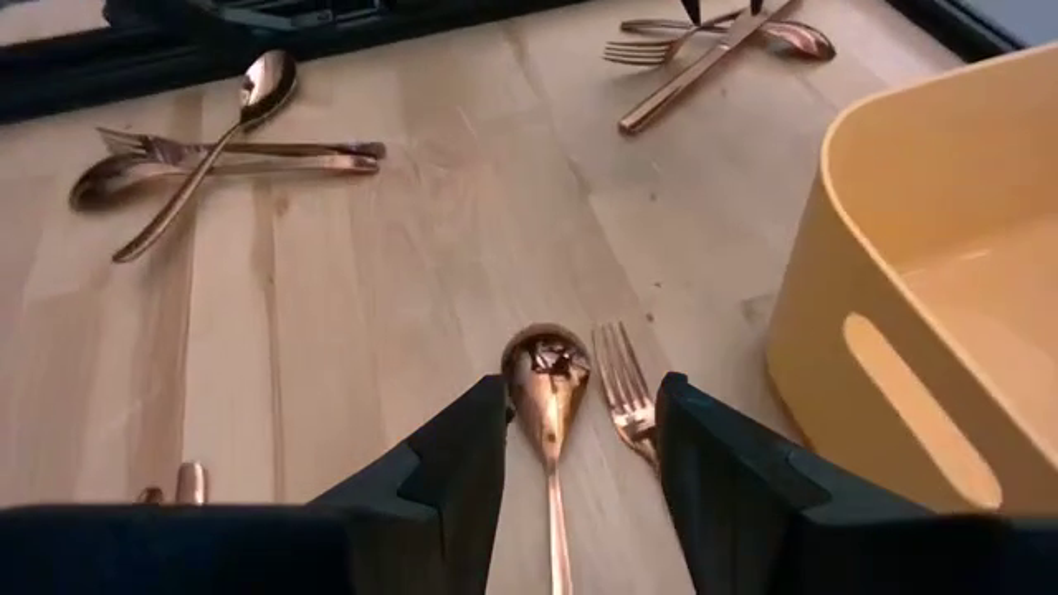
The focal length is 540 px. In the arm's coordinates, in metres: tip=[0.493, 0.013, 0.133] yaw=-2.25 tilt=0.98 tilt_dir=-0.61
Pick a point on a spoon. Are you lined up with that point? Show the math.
Spoon: at (546, 372)
Spot straight below the gripper: (589, 535)
Offset right in the picture ≈ -0.017 m
Offset up in the picture ≈ 0.074 m
Picture right, in the arm's axes = (cos(yaw), sin(yaw)) = (cos(-2.25), sin(-2.25)) = (-0.628, -0.778)
Picture up, in the arm's axes = (-sin(yaw), cos(yaw)) = (0.778, -0.628)
Move = offset right × picture right + offset up × picture up = -0.017 × (-0.628, -0.778) + 0.074 × (0.778, -0.628) = (0.068, -0.033) m
Target = tip + move = (0.493, 0.013) + (0.068, -0.033) = (0.561, -0.020) m
Length of the move = √(0.068² + (-0.033)²) = 0.076 m
Lined up (within 0.02 m)? 0.076 ≥ 0.02, so no
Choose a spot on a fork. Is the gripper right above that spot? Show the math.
Fork: at (625, 397)
Spot straight below the gripper: (589, 535)
Offset right in the picture ≈ 0.020 m
Offset up in the picture ≈ 0.061 m
Picture right, in the arm's axes = (cos(yaw), sin(yaw)) = (cos(-2.25), sin(-2.25)) = (-0.628, -0.778)
Picture up, in the arm's axes = (-sin(yaw), cos(yaw)) = (0.778, -0.628)
Move = offset right × picture right + offset up × picture up = 0.020 × (-0.628, -0.778) + 0.061 × (0.778, -0.628) = (0.035, -0.054) m
Target = tip + move = (0.493, 0.013) + (0.035, -0.054) = (0.528, -0.041) m
Length of the move = √(0.035² + (-0.054)²) = 0.064 m
Lined up (within 0.02 m)? 0.064 ≥ 0.02, so no
